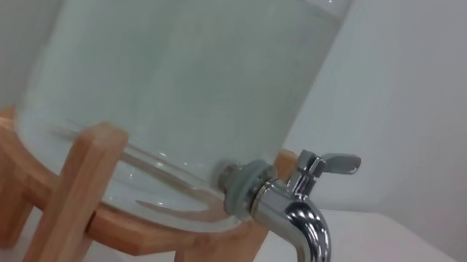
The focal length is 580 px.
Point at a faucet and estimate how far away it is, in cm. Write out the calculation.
Pixel: (258, 196)
Opposite edges: (219, 182), (320, 213)
Span in pixels = √((320 − 219)² + (213 − 182)²) = 106 px
Physical span ≈ 5.0 cm
Distance = focal length × physical span / span in pixels = 580 × 5.0 / 106 = 27.4 cm
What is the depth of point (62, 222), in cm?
24.8
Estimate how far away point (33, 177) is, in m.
0.271
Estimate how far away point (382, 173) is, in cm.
80.5
